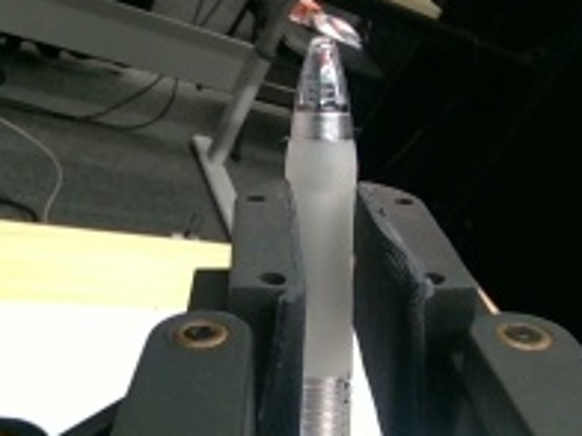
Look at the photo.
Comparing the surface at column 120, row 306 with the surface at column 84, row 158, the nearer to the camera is the surface at column 120, row 306.
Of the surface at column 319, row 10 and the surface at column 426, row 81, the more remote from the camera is the surface at column 319, row 10.
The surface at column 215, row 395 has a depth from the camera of 6 centimeters.
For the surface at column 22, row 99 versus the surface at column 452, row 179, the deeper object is the surface at column 22, row 99.
